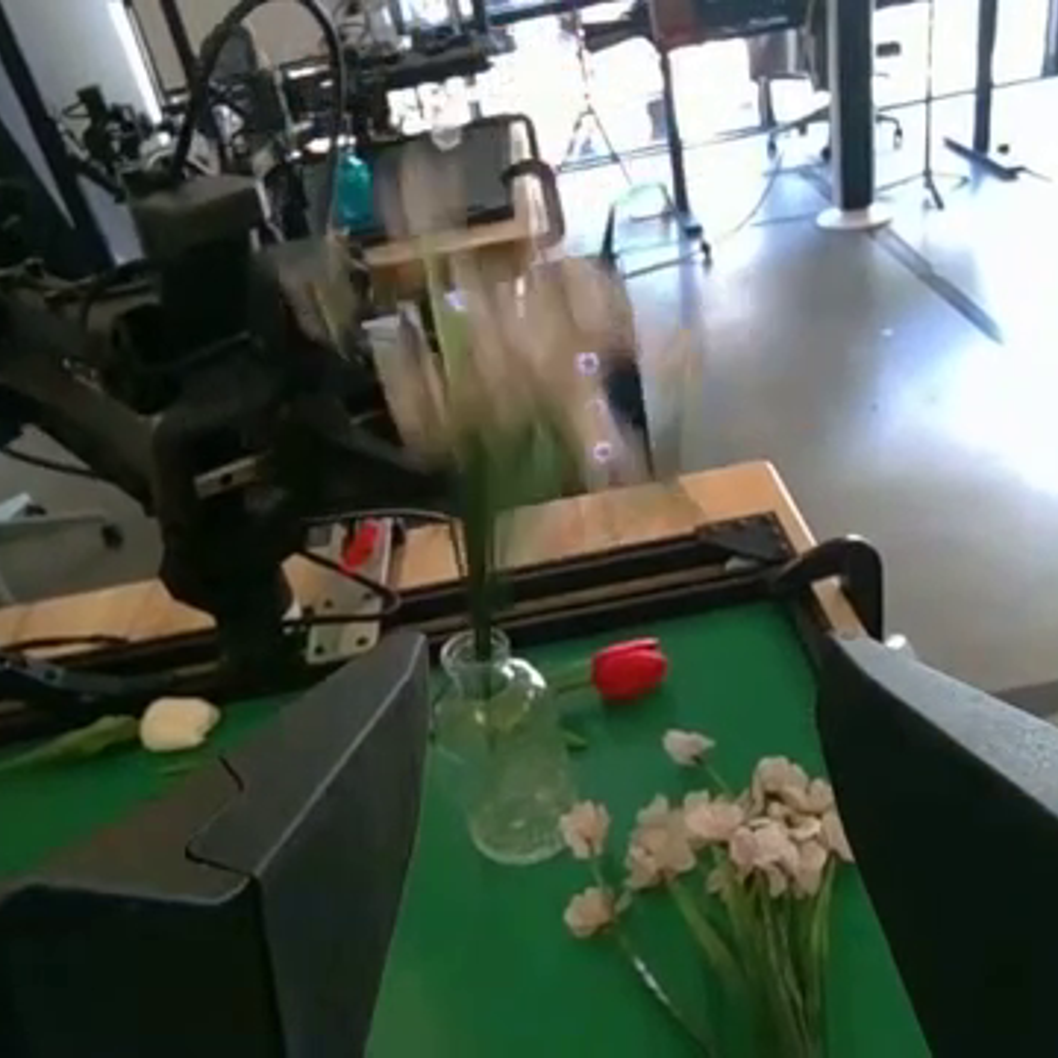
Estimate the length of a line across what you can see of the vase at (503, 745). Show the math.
Actual size ≈ 6.2 cm
Opposite edges: (445, 765), (559, 727)
Apparent size = √((559 − 445)² + (765 − 727)²) = 120 px
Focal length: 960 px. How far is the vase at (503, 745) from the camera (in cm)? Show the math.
Depth = focal length × actual size / apparent size = 960 × 6.2 / 120 = 49.6 cm
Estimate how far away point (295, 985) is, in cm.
6.1
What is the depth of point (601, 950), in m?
0.458
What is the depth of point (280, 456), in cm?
43.6
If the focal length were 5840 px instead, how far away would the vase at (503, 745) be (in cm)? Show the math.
Depth = focal length × actual size / apparent size = 5840 × 6.2 / 120 = 301.7 cm
